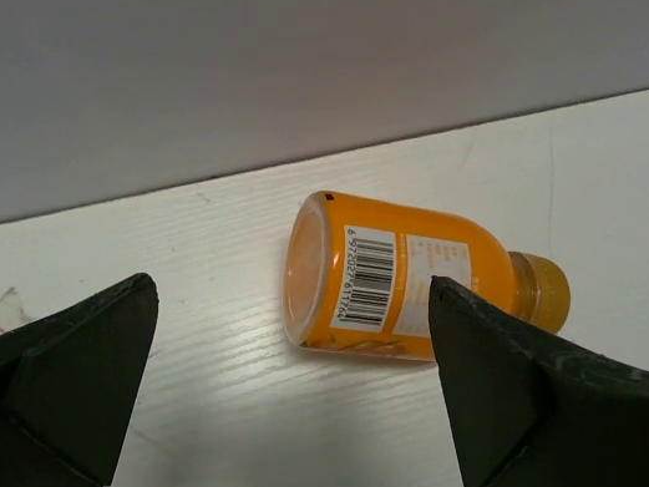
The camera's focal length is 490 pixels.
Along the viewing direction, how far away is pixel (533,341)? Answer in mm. The camera sees pixel (533,341) at a depth of 94 millimeters.
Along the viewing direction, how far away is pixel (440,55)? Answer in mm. The camera sees pixel (440,55) at a depth of 210 millimeters.
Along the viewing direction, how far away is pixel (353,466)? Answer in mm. The camera sees pixel (353,466) at a depth of 218 millimeters.
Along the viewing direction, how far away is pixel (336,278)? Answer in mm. The camera sees pixel (336,278) at a depth of 167 millimeters.
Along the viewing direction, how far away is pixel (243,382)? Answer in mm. The camera sees pixel (243,382) at a depth of 223 millimeters.
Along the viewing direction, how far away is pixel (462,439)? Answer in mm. The camera sees pixel (462,439) at a depth of 118 millimeters.
